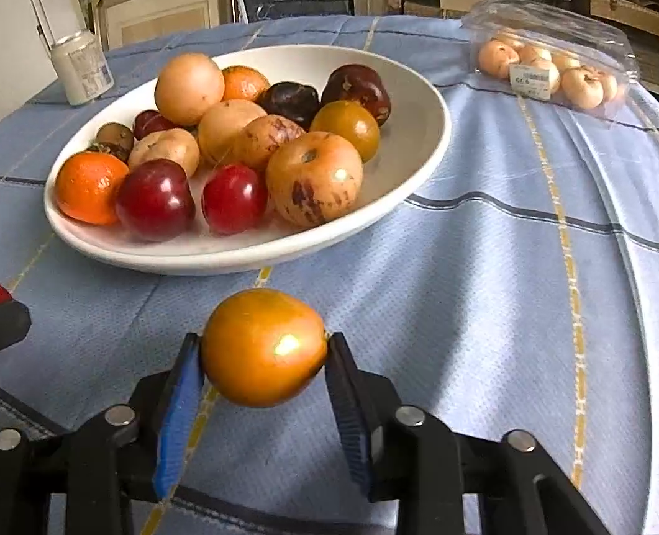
Can you tell how far the point at (x=32, y=210) is from the camera?
Answer:
225 millimeters
Give an estimate of the distance between the point at (x=32, y=210) and the point at (x=105, y=122).
Answer:
91 millimeters
How far from the camera would you say the point at (x=322, y=5) is?
Answer:
1059 millimeters
Give me the range from the camera to the point at (x=132, y=221).
Answer:
161 millimeters
What's the depth of the point at (x=105, y=122) in this frame?
Answer:
242 millimeters
The point at (x=536, y=148) vs the point at (x=499, y=380), which is nearer the lens?
Answer:
the point at (x=499, y=380)
Need depth of the point at (x=238, y=459) from the camera.
Answer:
121 millimeters
